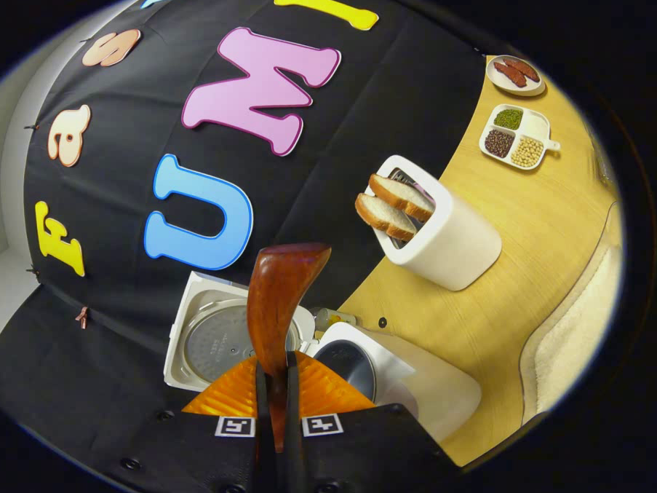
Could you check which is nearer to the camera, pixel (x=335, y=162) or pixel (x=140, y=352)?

The nearer one is pixel (x=335, y=162).

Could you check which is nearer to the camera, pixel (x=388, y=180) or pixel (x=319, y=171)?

The nearer one is pixel (x=388, y=180).

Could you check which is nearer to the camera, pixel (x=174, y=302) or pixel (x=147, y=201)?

The nearer one is pixel (x=147, y=201).

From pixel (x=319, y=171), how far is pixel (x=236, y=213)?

The distance is about 9.5 inches.

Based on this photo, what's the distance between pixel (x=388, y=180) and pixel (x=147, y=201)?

Straight line: 24.0 inches.

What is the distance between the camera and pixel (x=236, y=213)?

22.2 inches from the camera.

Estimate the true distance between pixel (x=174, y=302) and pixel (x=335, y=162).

They're about 27.0 inches apart.

